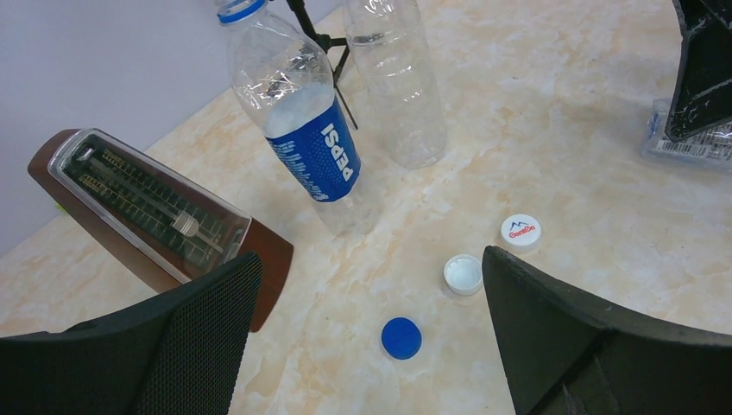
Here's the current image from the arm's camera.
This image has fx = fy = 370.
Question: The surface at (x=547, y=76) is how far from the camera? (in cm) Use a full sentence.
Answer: The surface at (x=547, y=76) sits 41.6 cm from the camera.

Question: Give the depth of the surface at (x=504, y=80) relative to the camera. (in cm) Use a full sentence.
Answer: Relative to the camera, the surface at (x=504, y=80) sits at a depth of 43.2 cm.

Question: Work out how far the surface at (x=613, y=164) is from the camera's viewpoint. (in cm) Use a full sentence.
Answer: The range from the camera to the surface at (x=613, y=164) is 32.8 cm.

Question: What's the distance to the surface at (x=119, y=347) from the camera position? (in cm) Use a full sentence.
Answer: Seen from the camera, the surface at (x=119, y=347) lies at a depth of 6.2 cm.

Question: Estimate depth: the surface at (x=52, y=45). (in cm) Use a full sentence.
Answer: Judging by eye, the surface at (x=52, y=45) is 46.8 cm from the camera.

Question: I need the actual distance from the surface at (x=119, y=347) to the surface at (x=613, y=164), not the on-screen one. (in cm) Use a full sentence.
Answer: A string stretched from the surface at (x=119, y=347) to the surface at (x=613, y=164) would measure 37.4 cm.

